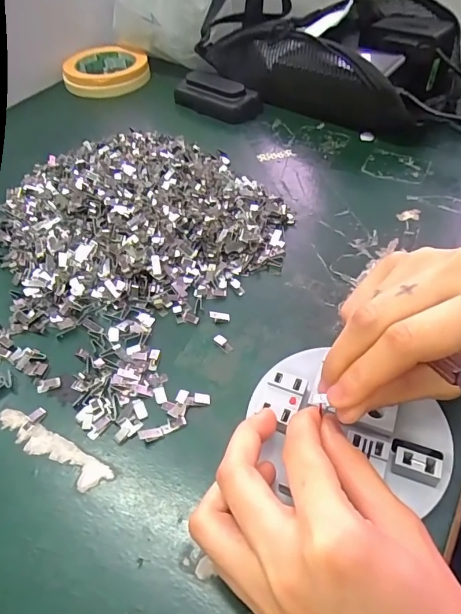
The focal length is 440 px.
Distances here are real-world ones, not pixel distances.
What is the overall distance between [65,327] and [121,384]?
2.60 inches

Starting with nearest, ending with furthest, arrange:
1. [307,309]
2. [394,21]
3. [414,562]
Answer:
[414,562] → [307,309] → [394,21]

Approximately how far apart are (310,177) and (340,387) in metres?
0.269

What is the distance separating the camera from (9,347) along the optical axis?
11.64 inches

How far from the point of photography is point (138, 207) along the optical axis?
1.173 ft

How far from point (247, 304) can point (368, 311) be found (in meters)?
0.134

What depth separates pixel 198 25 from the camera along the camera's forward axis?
0.533m

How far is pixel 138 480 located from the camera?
0.232 m

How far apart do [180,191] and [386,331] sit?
0.245m

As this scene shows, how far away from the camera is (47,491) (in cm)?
23.2

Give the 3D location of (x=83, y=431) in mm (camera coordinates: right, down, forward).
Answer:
(-84, 71, 252)

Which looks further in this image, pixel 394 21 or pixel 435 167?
pixel 394 21

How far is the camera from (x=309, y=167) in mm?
422

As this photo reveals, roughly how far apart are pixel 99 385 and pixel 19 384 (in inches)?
2.05

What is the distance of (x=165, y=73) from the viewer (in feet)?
1.948

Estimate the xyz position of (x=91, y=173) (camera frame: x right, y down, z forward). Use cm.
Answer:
(-12.4, -12.0, 39.5)

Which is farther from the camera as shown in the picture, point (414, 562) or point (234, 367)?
point (234, 367)

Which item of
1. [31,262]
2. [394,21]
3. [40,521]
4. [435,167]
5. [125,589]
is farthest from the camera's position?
[394,21]

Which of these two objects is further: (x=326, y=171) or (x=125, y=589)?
(x=326, y=171)

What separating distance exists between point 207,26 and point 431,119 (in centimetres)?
29.0

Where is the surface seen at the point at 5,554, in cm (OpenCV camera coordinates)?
(-10.9, 12.0, 21.3)

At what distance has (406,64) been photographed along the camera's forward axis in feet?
1.419

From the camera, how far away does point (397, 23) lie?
0.450m
